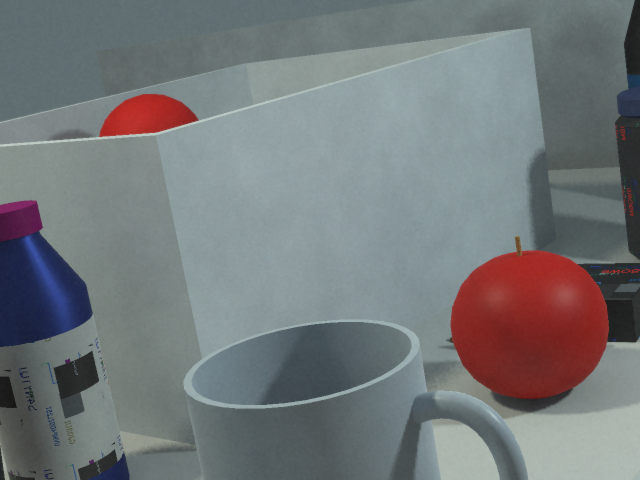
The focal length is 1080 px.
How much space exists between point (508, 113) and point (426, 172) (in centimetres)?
12.0

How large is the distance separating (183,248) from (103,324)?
0.087 meters

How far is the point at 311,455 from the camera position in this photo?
1.185 feet

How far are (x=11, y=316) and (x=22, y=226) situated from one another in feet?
0.141

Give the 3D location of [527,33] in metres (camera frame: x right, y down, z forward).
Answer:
(0.159, -0.159, 0.828)

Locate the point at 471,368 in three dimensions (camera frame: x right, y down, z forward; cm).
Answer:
(7.8, 6.6, 55.7)

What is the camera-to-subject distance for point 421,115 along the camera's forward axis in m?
0.716

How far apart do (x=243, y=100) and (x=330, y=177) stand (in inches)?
15.15

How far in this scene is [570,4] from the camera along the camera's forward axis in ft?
3.663

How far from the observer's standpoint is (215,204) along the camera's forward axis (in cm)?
56.7

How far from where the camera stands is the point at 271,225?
60.2cm

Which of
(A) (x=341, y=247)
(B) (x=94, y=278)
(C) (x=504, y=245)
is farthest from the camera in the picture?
(C) (x=504, y=245)

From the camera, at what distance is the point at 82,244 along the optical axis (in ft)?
1.954

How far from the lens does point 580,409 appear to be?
544 mm

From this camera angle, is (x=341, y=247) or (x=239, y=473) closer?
(x=239, y=473)

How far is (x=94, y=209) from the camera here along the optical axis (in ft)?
1.904

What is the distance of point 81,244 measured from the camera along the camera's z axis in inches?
23.46

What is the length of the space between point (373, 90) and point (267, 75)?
33.8cm

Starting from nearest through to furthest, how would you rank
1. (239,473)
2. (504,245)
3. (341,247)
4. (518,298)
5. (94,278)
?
(239,473) < (518,298) < (94,278) < (341,247) < (504,245)

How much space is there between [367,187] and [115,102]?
0.305 m

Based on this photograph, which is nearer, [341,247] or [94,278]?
[94,278]

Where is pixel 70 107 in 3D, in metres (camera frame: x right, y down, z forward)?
(-0.197, -0.105, 0.853)

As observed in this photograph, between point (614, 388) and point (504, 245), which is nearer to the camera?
point (614, 388)
